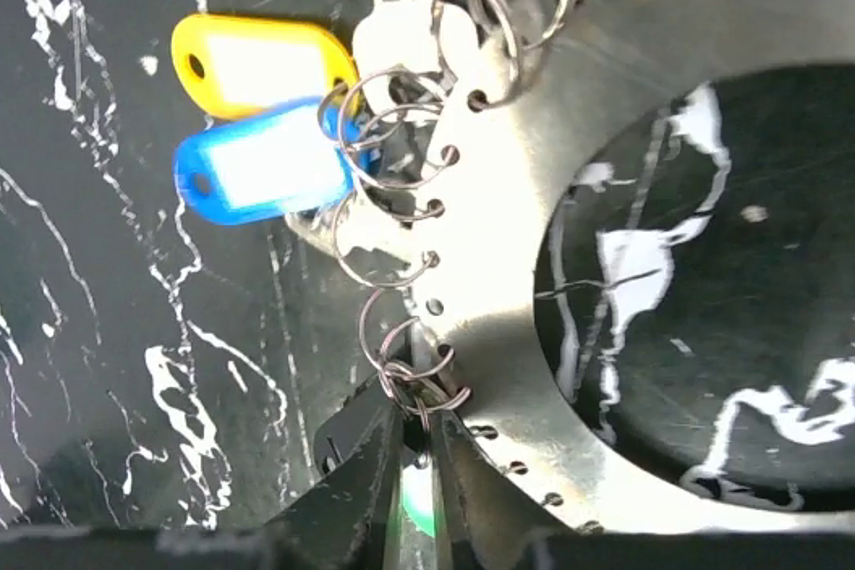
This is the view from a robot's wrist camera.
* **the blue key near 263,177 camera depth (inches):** 5.5
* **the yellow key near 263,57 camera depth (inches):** 5.1
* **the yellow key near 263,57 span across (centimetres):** 1.8
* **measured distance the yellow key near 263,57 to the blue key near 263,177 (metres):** 0.024
